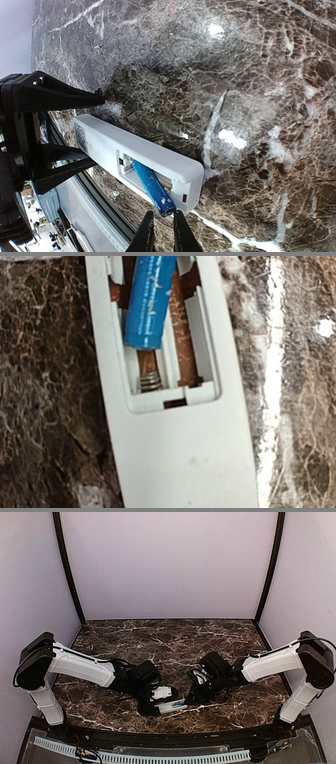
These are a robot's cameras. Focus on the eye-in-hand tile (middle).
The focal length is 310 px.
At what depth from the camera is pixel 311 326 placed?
0.10 meters

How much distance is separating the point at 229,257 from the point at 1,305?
81mm

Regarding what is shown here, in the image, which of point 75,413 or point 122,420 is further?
point 75,413

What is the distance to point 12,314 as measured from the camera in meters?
0.10

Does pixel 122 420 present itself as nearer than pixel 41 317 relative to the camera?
Yes

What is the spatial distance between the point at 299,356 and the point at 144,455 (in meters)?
0.06

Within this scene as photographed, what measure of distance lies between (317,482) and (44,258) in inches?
4.88

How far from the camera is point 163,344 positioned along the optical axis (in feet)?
0.27

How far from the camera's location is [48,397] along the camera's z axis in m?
0.10

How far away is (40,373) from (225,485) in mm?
67

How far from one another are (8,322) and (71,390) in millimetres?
34

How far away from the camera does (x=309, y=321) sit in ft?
0.33

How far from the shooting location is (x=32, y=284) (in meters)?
0.10

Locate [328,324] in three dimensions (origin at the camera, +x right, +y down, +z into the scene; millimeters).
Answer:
(57, -20, 99)

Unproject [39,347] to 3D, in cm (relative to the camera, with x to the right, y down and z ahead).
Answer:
(-4.2, -1.1, 9.8)

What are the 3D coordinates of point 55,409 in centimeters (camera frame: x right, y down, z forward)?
(-3.6, 0.9, 9.7)

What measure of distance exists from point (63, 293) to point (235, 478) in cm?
7.8

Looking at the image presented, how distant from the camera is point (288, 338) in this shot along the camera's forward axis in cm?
9.9

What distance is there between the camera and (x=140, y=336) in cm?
7.7

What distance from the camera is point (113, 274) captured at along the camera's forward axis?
0.08 metres
